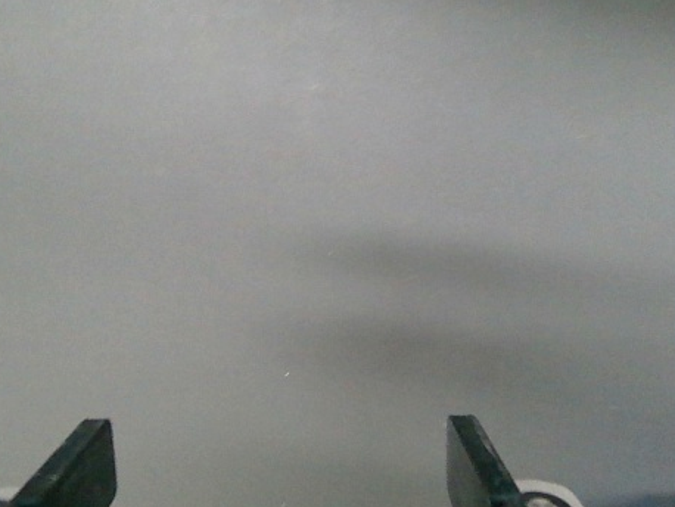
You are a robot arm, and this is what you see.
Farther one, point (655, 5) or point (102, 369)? Point (102, 369).
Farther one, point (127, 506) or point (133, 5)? Point (127, 506).
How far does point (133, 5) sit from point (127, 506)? 486 mm.
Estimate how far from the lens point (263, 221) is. 513 mm.
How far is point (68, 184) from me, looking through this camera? 510 mm.
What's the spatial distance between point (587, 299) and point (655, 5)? 253 mm.
